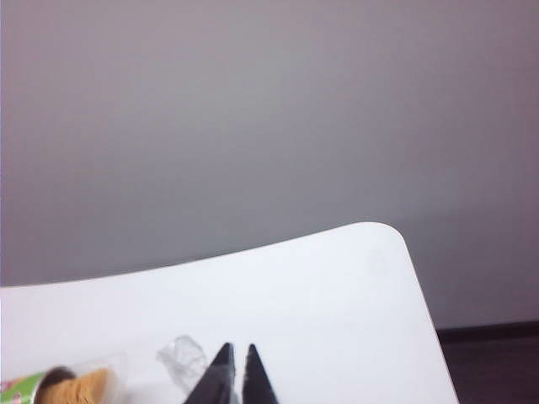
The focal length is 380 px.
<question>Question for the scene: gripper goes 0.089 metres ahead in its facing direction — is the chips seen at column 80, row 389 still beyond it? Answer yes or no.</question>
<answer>yes</answer>
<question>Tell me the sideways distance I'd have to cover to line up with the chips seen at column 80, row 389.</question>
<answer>0.159 metres to the left</answer>
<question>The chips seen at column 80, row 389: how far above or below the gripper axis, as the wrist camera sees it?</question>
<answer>0.226 metres down</answer>
